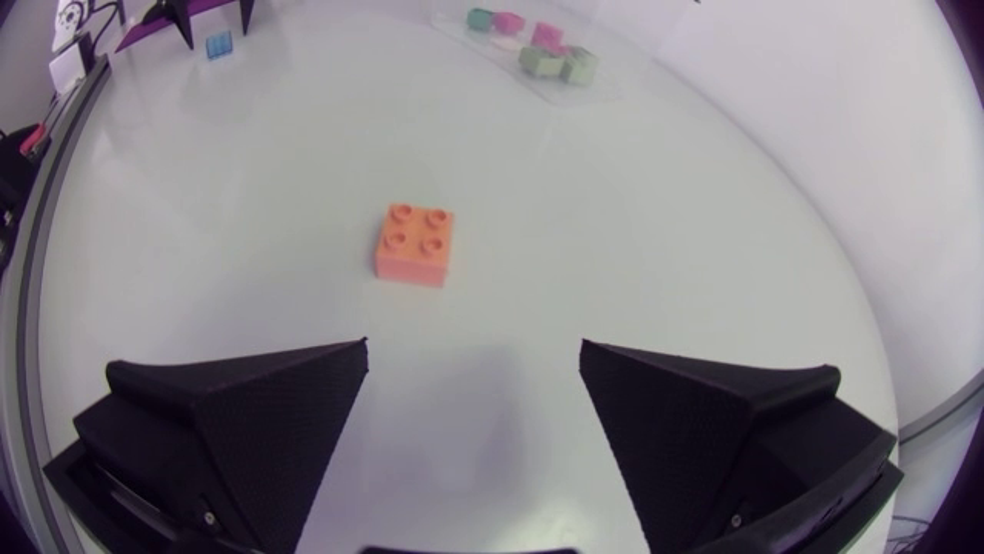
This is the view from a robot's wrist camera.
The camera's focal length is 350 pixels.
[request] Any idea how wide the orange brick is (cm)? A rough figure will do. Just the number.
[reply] 3
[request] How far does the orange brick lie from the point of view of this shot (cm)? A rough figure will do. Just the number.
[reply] 15
